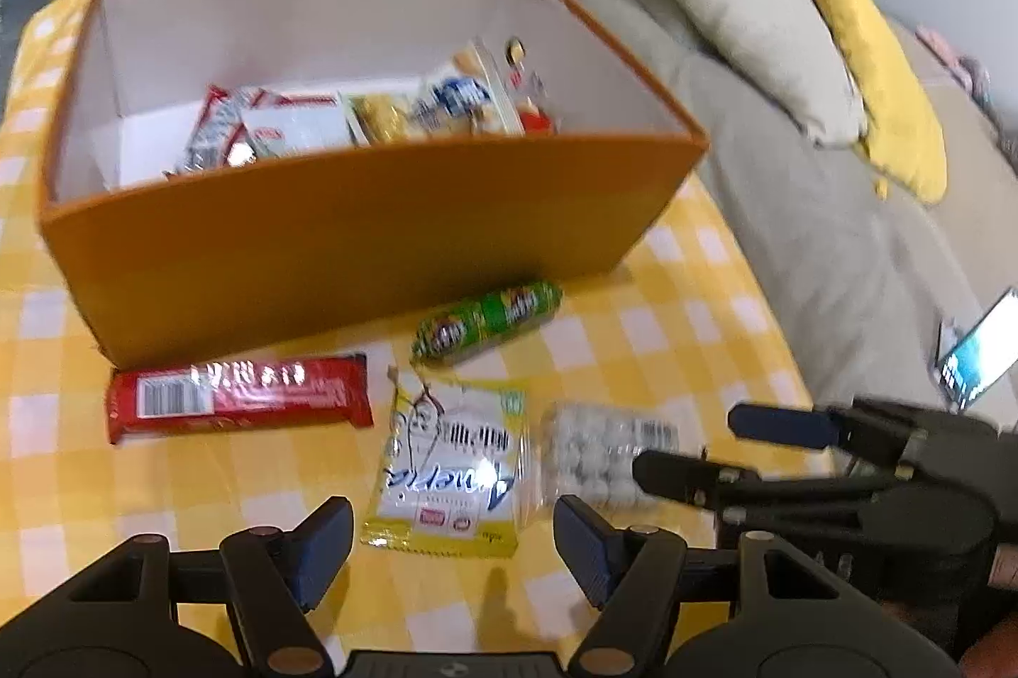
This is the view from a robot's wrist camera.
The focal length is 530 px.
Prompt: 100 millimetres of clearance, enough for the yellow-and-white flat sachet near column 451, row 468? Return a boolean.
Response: true

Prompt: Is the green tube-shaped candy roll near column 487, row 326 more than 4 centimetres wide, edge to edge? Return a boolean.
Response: false

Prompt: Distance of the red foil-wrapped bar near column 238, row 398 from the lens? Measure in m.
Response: Depth: 0.21 metres.

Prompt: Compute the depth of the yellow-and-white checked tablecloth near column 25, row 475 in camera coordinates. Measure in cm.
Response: Approximately 18 centimetres.

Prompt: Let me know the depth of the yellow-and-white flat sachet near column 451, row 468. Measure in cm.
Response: Roughly 23 centimetres.

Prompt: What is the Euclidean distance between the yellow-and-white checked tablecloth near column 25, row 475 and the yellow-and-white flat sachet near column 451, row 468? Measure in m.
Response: 0.20 metres or so.

